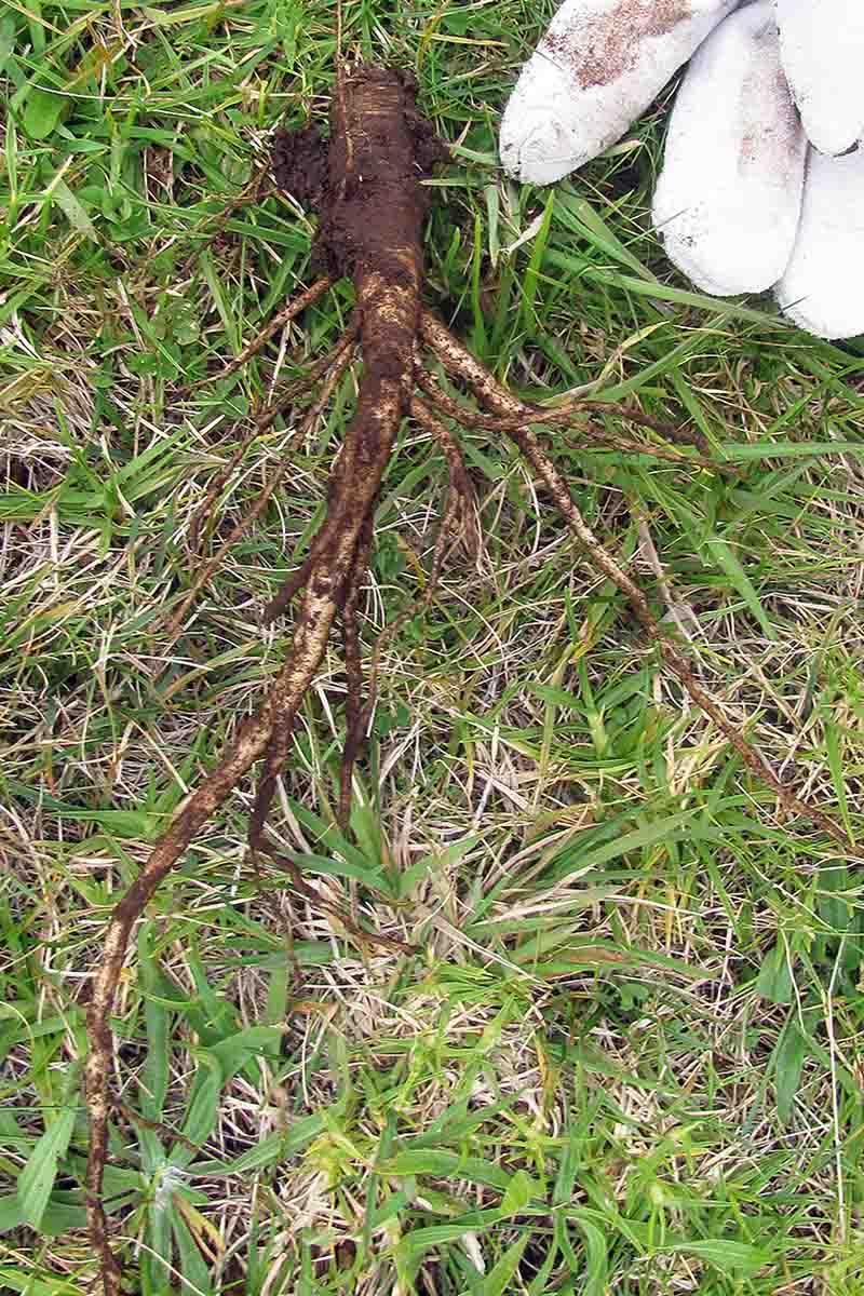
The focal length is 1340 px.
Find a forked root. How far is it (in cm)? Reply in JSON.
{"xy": [606, 563], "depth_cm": 27.8}
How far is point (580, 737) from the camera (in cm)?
29.5
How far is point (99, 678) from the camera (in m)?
0.288
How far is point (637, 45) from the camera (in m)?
0.275
